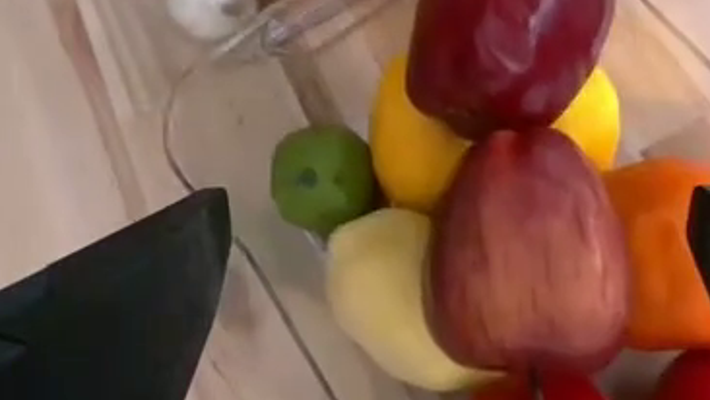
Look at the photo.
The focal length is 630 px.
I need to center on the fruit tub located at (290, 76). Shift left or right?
In this image, the fruit tub located at (290, 76) sits on the gripper's left.
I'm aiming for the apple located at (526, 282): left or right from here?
From the hand's current position, the apple located at (526, 282) is to the right.
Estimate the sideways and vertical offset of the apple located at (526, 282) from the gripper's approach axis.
The alignment correction needed for the apple located at (526, 282) in the gripper's frame is 2.1 centimeters to the right and 4.9 centimeters down.
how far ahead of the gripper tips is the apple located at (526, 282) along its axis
To be level with the apple located at (526, 282), the gripper must still advance 4.8 centimeters.
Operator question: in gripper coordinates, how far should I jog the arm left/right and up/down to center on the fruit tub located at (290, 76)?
In gripper coordinates, pointing the fingers straight at the fruit tub located at (290, 76) calls for a shift of 7.3 centimeters to the left and 4.3 centimeters down.
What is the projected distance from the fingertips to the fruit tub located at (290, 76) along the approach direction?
In the pointing direction, the distance still to close between the jaws and the fruit tub located at (290, 76) is 21.4 centimeters.
